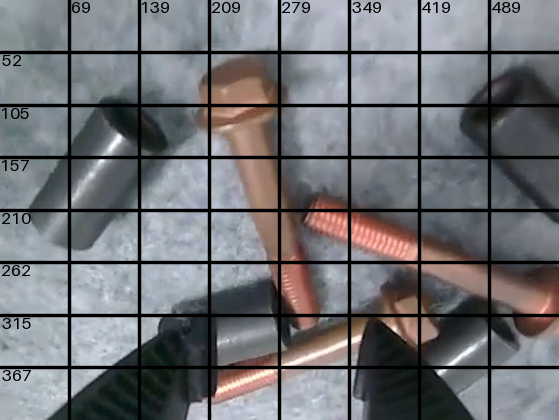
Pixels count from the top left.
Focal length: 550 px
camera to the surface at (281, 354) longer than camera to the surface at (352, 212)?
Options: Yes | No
Yes
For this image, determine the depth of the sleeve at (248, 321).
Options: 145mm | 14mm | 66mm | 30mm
145mm
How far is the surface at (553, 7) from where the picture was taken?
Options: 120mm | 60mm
120mm
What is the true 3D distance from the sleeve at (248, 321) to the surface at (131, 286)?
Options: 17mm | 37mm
37mm
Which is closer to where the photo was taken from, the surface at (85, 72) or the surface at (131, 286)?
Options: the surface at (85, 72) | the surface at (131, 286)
the surface at (85, 72)
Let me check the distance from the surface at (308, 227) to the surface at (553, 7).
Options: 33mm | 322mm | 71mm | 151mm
71mm
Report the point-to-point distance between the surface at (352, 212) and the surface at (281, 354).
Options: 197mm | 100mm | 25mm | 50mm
50mm
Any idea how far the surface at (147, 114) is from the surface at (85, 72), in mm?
16mm
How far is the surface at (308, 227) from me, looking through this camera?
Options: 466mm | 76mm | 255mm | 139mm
139mm
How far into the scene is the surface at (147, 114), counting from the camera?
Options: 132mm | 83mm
132mm
